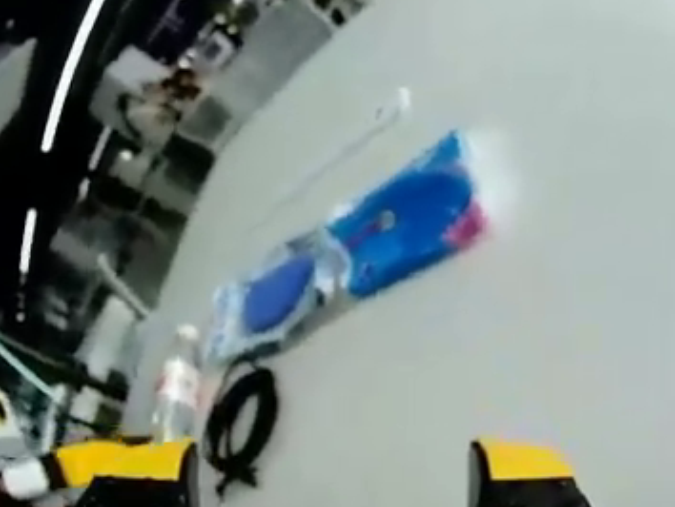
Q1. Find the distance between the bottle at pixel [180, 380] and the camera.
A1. roughly 1.4 feet

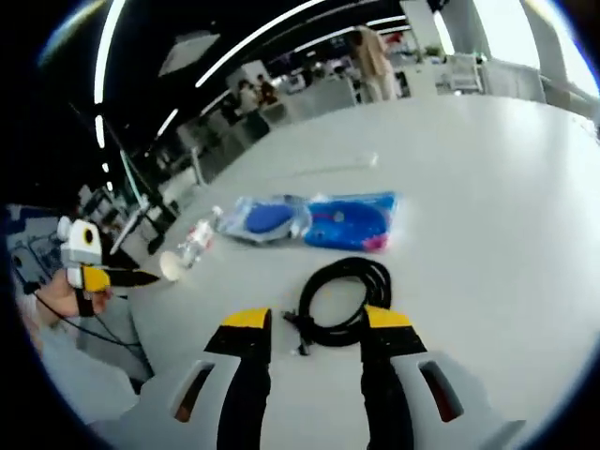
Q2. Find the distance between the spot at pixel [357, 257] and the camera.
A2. roughly 0.7 feet

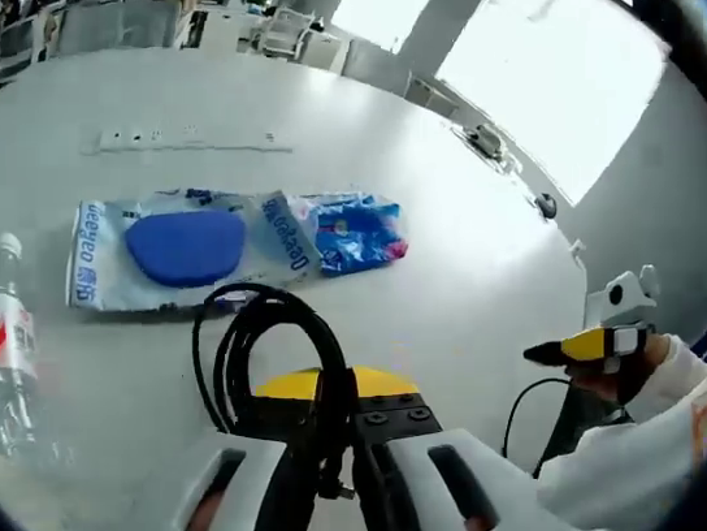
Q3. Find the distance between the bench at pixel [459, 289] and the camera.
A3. roughly 1.2 feet

